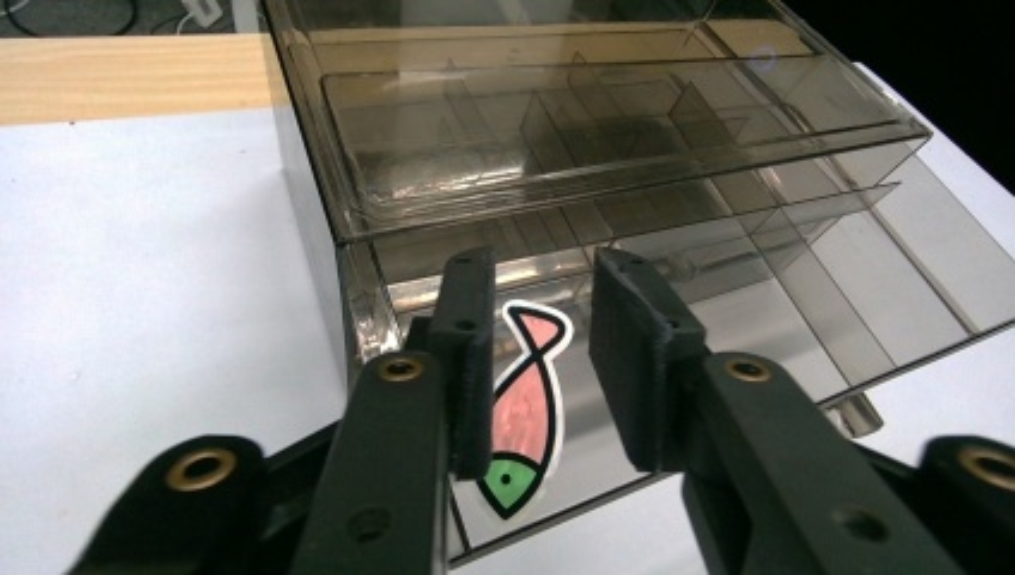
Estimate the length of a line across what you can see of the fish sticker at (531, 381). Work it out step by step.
Real size ≈ 5.4 cm
Endpoints: (512, 515), (543, 304)
Apparent size = √((543 - 512)² + (515 - 304)²) = 213 px
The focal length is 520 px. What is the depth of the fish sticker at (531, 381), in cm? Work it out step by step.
Distance = focal length · real size / apparent size = 520 · 5.4 / 213 = 13.2 cm
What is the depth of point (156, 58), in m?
0.306
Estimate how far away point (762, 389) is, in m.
0.066
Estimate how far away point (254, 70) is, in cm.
31.8
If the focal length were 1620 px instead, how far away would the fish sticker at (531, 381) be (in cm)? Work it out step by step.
Distance = focal length · real size / apparent size = 1620 · 5.4 / 213 = 41.1 cm
